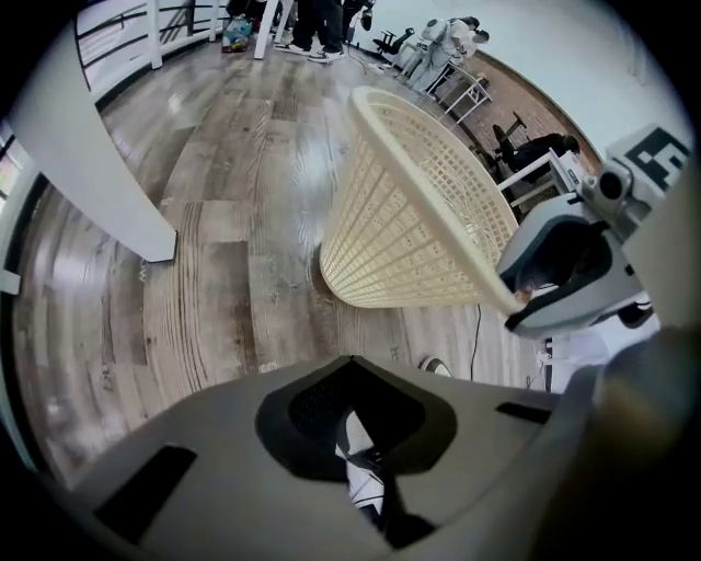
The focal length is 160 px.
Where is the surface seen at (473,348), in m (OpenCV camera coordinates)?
(0.428, 0.249, 0.474)

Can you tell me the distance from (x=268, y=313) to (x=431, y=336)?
385 mm

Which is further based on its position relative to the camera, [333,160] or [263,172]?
[333,160]

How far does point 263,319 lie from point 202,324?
10.3cm

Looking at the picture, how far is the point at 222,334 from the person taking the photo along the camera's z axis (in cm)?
21.6

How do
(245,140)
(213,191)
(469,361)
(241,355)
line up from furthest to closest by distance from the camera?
(469,361), (245,140), (213,191), (241,355)

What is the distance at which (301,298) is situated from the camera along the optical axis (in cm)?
28.6

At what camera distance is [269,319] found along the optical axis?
0.255 m

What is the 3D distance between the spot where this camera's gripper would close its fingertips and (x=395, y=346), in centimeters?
27.0

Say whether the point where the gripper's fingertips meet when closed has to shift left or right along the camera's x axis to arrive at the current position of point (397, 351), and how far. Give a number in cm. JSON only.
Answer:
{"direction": "right", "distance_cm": 9.4}

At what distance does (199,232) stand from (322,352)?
31.2cm

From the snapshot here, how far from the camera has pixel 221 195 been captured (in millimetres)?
260

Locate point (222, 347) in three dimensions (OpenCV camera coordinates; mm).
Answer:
(-202, 111, 211)

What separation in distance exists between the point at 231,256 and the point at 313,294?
16.1 centimetres

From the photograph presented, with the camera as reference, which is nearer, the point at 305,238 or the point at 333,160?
the point at 305,238

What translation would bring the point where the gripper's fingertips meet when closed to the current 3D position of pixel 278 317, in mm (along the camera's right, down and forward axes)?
(-130, 13, 152)

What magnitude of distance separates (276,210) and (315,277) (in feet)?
0.523

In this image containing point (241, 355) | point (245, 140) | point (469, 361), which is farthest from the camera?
point (469, 361)

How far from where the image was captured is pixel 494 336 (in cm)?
56.4

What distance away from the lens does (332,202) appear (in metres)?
0.368

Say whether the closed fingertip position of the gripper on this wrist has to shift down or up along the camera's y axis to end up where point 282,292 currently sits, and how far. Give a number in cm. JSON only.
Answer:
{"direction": "up", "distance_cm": 2.9}

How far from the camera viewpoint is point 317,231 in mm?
331

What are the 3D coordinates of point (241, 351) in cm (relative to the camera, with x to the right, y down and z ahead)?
(-17.5, 11.7, 22.2)

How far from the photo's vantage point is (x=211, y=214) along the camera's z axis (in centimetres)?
24.6

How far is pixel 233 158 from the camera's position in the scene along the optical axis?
0.285 metres

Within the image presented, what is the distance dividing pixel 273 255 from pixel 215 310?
0.447ft

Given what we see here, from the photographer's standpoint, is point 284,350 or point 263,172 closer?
point 284,350
